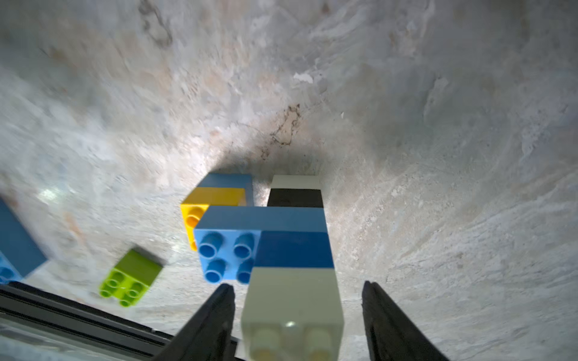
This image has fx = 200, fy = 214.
The horizontal direction the lime-green brick at pixel (131, 277) must move in the image to reach the long blue brick at pixel (298, 250) is right.
the depth move for the lime-green brick at pixel (131, 277) to reach the long blue brick at pixel (298, 250), relative to the camera, is closer
Gripper direction (vertical, image) to get away from the long blue brick at pixel (298, 250): down.
